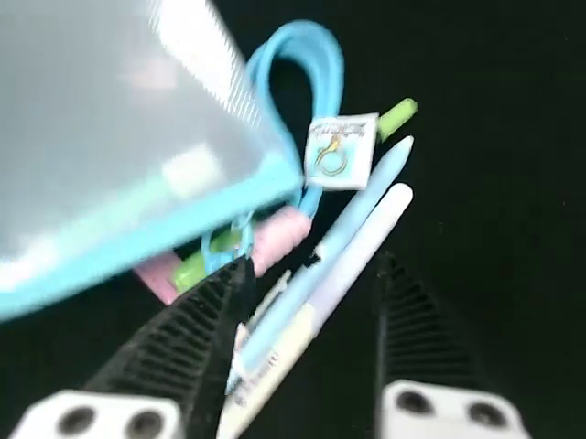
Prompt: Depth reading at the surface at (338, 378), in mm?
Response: 193 millimetres

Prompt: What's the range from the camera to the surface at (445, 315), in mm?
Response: 102 millimetres

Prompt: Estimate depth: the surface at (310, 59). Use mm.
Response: 192 millimetres

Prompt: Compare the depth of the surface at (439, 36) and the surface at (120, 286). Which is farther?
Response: The surface at (439, 36)

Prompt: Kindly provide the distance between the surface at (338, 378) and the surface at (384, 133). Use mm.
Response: 117 millimetres

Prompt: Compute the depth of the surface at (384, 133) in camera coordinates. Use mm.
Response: 197 millimetres

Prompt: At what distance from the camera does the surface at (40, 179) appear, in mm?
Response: 172 millimetres

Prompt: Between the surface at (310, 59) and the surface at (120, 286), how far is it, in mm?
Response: 132 millimetres

